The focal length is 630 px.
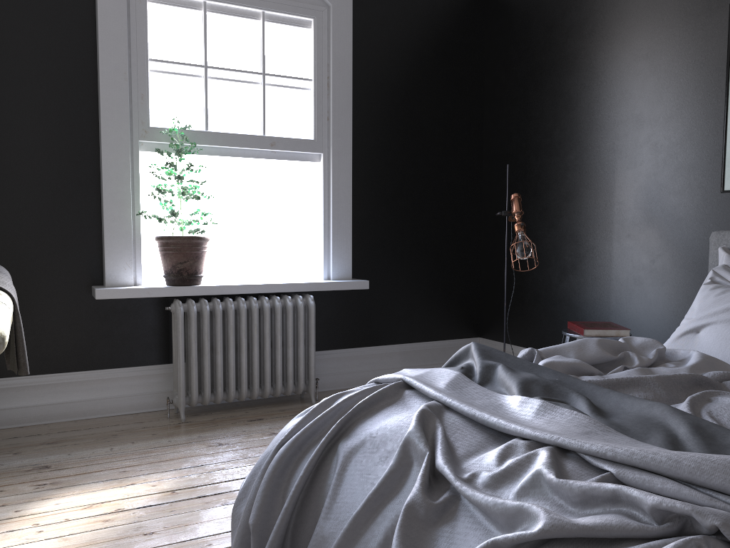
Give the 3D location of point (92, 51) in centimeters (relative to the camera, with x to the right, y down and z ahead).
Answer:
(-182, -157, 423)

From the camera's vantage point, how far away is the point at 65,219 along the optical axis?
4.23 metres

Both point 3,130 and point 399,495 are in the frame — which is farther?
point 3,130

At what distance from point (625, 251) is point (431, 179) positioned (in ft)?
5.93

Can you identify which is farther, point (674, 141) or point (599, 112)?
point (599, 112)

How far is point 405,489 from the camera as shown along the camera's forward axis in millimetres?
1814

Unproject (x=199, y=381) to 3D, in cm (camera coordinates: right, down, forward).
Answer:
(-118, 68, 452)

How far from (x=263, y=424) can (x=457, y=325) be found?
7.35 feet

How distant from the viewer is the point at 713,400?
216cm

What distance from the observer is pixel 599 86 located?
4.55m

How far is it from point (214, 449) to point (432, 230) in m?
2.77

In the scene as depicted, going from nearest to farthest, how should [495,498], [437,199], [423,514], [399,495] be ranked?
[495,498] < [423,514] < [399,495] < [437,199]

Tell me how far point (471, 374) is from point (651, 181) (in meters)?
2.51

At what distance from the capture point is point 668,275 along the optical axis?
4.10 meters

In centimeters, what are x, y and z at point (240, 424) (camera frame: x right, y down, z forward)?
(-84, 92, 424)

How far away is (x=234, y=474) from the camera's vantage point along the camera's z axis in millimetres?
3348

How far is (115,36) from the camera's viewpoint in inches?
164

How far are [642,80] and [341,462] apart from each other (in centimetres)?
349

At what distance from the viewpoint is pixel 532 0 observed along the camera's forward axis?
202 inches

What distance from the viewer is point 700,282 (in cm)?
390

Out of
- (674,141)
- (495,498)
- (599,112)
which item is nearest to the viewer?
(495,498)

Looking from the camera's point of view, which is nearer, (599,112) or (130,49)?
(130,49)

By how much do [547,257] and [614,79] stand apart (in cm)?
140
